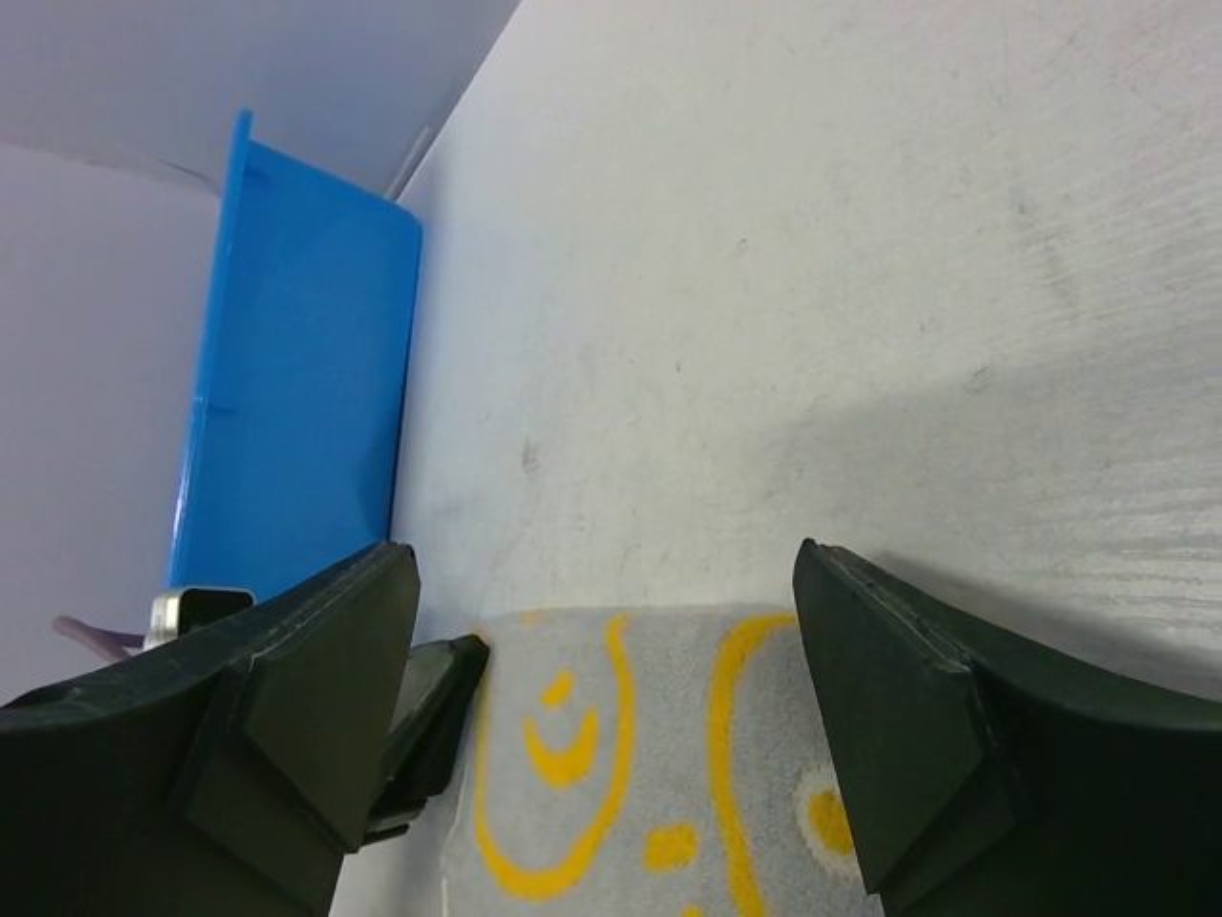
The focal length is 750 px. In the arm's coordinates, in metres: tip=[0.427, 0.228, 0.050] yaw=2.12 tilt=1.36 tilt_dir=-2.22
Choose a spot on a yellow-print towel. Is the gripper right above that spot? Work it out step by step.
Yellow-print towel: pixel (646, 772)
Going straight down, the gripper lands at: (774, 567)
Gap right in the image ≈ -0.055 m
Gap up in the image ≈ -0.050 m
Image right, in the arm's axes = (cos(yaw), sin(yaw)) = (cos(2.12), sin(2.12)) = (-0.522, 0.853)
Image up, in the arm's axes = (-sin(yaw), cos(yaw)) = (-0.853, -0.522)
Move = gap right × image right + gap up × image up = -0.055 × (-0.522, 0.853) + (-0.050) × (-0.853, -0.522) = (0.071, -0.021) m
Target = tip + move = (0.427, 0.228) + (0.071, -0.021) = (0.498, 0.207) m
Distance to move = √(0.071² + (-0.021)²) = 0.074 m
Lined up (within 0.02 m)? 0.074 ≥ 0.02, so no
